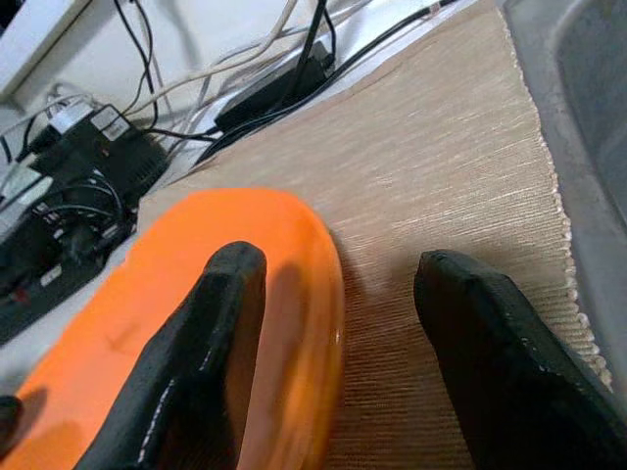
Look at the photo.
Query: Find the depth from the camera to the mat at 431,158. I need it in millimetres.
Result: 175 millimetres.
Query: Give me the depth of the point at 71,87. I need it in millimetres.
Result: 567 millimetres.
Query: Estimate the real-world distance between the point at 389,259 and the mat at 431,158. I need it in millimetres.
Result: 60 millimetres.
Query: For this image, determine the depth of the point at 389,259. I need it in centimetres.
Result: 14.2 centimetres.
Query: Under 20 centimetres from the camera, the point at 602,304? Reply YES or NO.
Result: YES.
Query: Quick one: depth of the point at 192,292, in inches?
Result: 2.9 inches.
